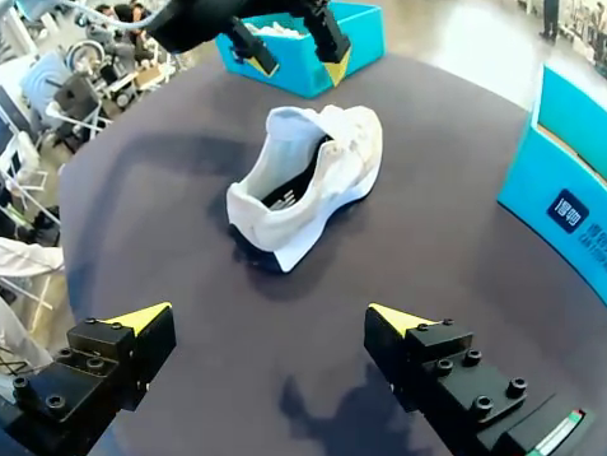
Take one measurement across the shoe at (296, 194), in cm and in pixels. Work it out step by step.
Physical size ≈ 23.5 cm
Opposite edges: (258, 265), (343, 109)
Apparent size = √((343 - 258)² + (265 - 109)²) = 178 px
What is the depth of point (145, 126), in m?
0.673
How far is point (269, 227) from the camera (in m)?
0.276
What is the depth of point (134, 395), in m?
0.062
